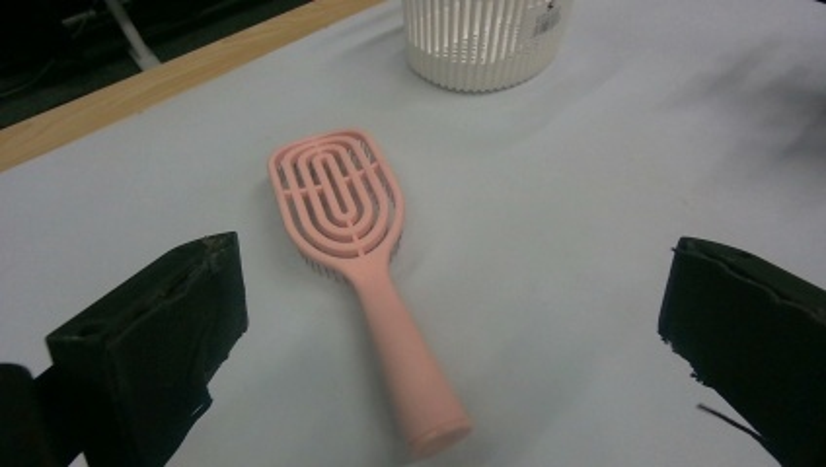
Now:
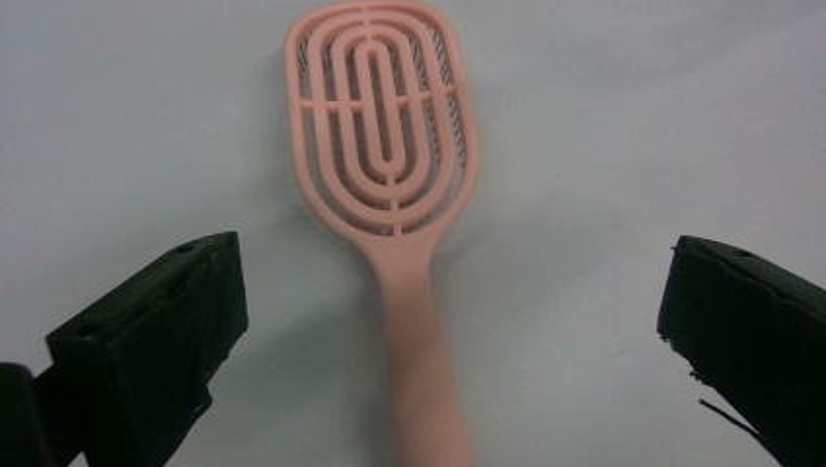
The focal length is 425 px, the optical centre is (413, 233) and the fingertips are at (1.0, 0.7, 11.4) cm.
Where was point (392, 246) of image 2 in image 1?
[359, 262]
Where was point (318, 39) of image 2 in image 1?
[288, 159]
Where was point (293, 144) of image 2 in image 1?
[283, 216]
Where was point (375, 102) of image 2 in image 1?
[330, 183]
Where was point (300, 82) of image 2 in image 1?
[281, 182]
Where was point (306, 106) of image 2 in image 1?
[287, 193]
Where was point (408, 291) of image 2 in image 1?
[376, 286]
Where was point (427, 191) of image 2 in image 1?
[374, 225]
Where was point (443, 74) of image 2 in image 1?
[369, 159]
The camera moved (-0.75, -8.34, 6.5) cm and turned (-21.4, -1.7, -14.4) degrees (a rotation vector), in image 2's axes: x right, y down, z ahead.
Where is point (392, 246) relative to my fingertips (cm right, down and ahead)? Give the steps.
In image 1: (359, 262)
Lens distortion: small
Without the rotation = (359, 262) rotated by (21.4, 1.7, 14.4) degrees = (384, 87)
Shift in y = 87 - 246 = -159 px
Pixels from centre = 87 - 233 = -146 px
Depth = (focal length × move down - pixels from centre × move ahead) / shift = (425 × (-8.34) - (-146) × 6.5) / (-159) = (-3544.5 - (-949)) / (-159) = -2595.5 / (-159) = 16.3 cm
Right of the camera = (x - centre x) × depth / focal length = (392 - 413) × 16.3 / 425 = -0.8 cm
Down from the camera = (y - centre y) × depth / focal length = (246 - 233) × 16.3 / 425 = 0.5 cm
From the fingertips = (right, down, depth) - fingertips = (-0.8, 0.5, 16.3) - (1.0, 0.7, 11.4) = (-1.8, -0.2, 4.9) cm
Is that point where the fingertips would close? no
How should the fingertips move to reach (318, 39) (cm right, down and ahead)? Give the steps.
In image 1: (288, 159)
Lens distortion: small
Without the rotation = (288, 159) rotated by (21.4, 1.7, 14.4) degrees = (330, -56)
Shift in y = -56 - 39 = -95 px
Pixels from centre = -56 - 233 = -289 px
Depth = (focal length × move down - pixels from centre × move ahead) / shift = (425 × (-8.34) - (-289) × 6.5) / (-95) = (-3544.5 - (-1878.5)) / (-95) = -1666 / (-95) = 17.5 cm
Right of the camera = (x - centre x) × depth / focal length = (318 - 413) × 17.5 / 425 = -3.9 cm
Down from the camera = (y - centre y) × depth / focal length = (39 - 233) × 17.5 / 425 = -8.0 cm
From the fingertips = (right, down, depth) - fingertips = (-3.9, -8.0, 17.5) - (1.0, 0.7, 11.4) = (-4.9, -8.7, 6.1) cm
Is that point where the fingertips would close? no
